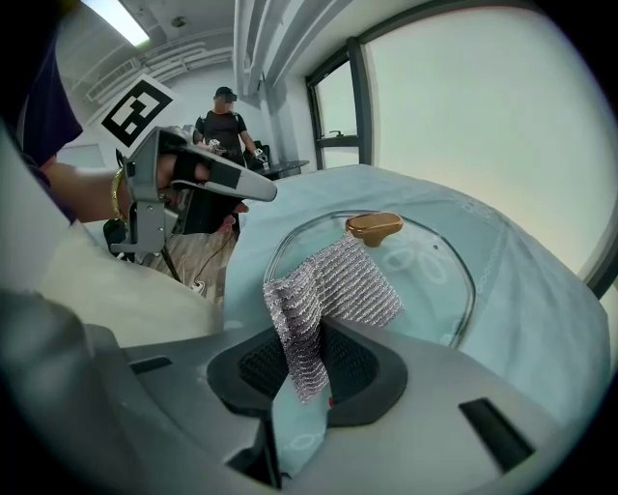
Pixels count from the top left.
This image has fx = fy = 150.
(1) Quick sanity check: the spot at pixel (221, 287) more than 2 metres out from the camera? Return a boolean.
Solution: false
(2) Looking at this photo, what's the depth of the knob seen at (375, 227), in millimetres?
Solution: 157 millimetres
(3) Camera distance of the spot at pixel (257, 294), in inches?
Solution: 7.5 inches
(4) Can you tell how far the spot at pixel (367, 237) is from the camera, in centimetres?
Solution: 16.4 centimetres
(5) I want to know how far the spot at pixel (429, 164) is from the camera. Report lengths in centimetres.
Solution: 70.0 centimetres
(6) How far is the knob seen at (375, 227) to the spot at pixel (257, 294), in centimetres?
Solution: 17.4 centimetres
